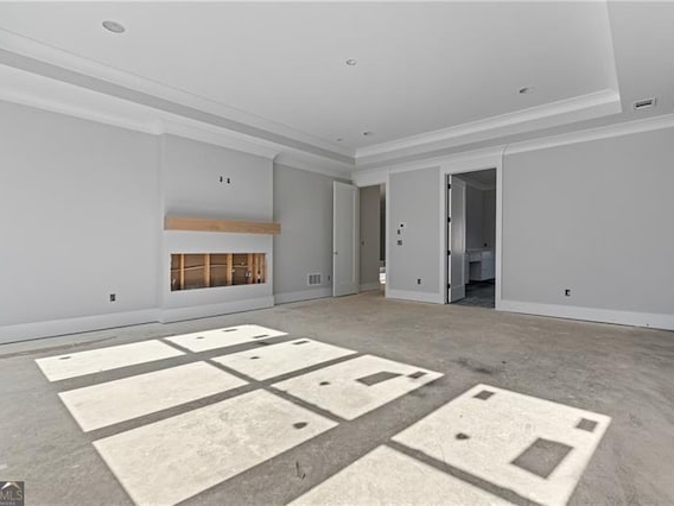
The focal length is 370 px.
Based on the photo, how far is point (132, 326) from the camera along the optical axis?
195 inches

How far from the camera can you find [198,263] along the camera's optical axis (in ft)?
19.0

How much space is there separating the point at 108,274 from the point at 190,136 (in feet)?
7.48

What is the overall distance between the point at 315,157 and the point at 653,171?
5123 mm

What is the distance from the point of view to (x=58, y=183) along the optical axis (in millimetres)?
4402

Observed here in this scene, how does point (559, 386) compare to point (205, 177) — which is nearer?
point (559, 386)

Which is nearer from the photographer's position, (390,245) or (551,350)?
(551,350)

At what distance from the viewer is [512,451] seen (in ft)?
6.38

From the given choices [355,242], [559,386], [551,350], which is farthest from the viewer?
[355,242]

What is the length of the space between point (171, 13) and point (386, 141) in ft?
14.6

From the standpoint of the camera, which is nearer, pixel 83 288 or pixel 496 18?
pixel 496 18

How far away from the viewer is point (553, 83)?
4.44 meters

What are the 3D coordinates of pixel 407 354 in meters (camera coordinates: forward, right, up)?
(3.69, 0.70, -1.01)

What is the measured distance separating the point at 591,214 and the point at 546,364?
3.18 m

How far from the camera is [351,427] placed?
220 cm

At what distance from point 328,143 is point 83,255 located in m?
4.29

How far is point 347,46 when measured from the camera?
3.59 m

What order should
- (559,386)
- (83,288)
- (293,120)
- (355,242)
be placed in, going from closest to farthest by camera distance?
(559,386), (83,288), (293,120), (355,242)

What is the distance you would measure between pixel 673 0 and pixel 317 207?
584 cm

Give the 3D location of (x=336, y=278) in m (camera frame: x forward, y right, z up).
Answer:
(7.98, -0.02, -0.55)

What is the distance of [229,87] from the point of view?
4.49 metres

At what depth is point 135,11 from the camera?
3.02 metres

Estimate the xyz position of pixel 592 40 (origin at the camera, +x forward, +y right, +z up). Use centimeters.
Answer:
(347, 236, 196)
